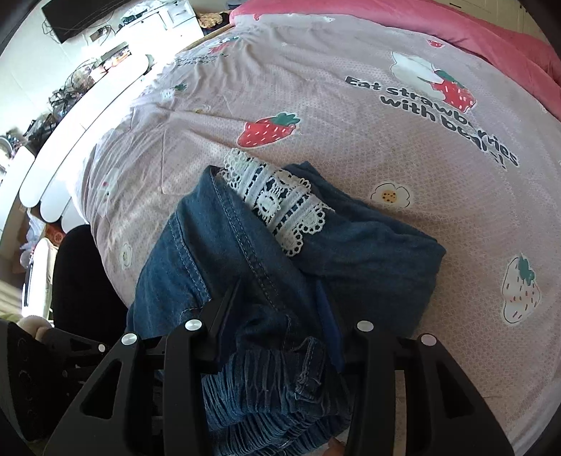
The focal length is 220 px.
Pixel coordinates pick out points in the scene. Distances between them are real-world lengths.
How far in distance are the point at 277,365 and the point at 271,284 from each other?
0.041 metres

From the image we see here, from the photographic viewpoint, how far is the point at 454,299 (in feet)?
0.361

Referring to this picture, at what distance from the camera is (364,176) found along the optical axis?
7.01 inches

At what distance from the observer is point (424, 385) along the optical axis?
0.043 m

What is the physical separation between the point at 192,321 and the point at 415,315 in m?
0.115

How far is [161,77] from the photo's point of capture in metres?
0.451

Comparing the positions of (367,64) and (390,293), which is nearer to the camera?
(390,293)

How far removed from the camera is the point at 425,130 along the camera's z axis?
182 mm

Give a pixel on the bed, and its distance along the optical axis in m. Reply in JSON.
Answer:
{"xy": [353, 111], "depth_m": 0.216}

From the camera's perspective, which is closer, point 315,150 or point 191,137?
point 315,150

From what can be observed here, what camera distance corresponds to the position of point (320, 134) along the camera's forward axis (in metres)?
0.212

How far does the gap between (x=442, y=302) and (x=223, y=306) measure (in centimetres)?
13.6

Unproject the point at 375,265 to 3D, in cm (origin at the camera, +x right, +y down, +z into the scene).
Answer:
(5.3, 2.1, 11.4)

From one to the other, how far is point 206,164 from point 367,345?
0.231 m

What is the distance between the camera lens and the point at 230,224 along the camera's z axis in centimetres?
12.8

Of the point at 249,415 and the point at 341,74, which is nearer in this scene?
the point at 249,415

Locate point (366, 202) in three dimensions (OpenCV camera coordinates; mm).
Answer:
(68, -21, 165)

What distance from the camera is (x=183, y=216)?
141 mm
